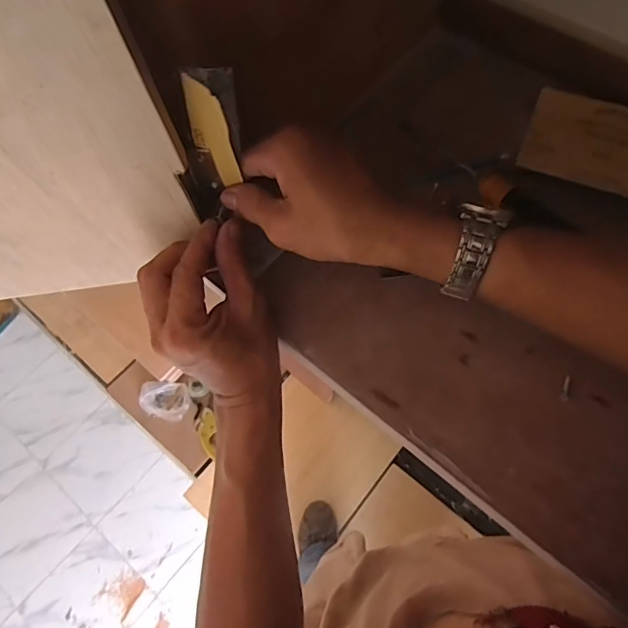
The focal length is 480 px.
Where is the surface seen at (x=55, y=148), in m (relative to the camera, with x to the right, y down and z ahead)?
(-0.145, -0.093, 0.270)

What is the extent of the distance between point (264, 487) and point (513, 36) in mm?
470

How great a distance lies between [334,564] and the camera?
49.7 centimetres

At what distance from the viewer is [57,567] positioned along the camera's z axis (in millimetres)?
1683

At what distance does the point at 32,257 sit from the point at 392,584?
0.385 meters

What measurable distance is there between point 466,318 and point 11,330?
90.96 inches

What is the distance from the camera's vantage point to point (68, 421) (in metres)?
1.891

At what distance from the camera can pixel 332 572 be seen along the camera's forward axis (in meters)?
0.484

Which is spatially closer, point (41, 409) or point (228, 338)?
point (228, 338)

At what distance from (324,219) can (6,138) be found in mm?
179

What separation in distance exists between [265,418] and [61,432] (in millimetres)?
1839

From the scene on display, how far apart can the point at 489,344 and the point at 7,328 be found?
2.326 m

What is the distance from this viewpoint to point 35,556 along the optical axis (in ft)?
5.531

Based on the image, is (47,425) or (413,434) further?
(47,425)

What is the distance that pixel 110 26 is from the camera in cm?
21.1

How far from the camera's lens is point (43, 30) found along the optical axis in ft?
0.693

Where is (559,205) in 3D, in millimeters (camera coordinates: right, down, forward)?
(194, -86, 383)

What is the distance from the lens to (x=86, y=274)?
381 mm

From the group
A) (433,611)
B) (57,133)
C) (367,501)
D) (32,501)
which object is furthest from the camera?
(32,501)

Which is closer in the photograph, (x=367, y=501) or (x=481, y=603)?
(x=481, y=603)

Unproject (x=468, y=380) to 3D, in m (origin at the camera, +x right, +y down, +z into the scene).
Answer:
(0.112, 0.049, 0.350)

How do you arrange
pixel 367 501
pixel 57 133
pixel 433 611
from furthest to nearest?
1. pixel 367 501
2. pixel 433 611
3. pixel 57 133

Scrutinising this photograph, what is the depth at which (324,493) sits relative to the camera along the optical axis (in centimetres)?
122.5
